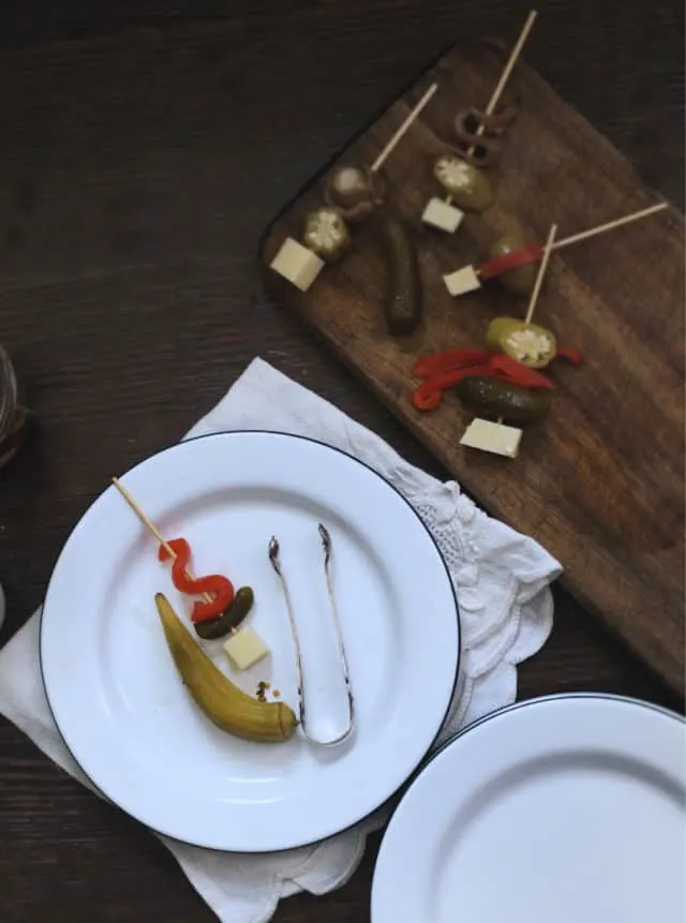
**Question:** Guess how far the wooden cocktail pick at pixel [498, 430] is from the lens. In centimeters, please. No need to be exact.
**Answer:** 85

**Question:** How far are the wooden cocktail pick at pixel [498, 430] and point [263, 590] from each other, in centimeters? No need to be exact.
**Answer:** 15

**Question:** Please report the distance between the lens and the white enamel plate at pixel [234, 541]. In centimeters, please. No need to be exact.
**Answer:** 86

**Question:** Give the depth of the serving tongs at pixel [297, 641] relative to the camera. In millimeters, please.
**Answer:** 845

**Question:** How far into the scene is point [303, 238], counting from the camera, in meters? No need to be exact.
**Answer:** 0.87

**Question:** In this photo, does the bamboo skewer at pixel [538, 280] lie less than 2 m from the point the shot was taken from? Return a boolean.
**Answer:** true

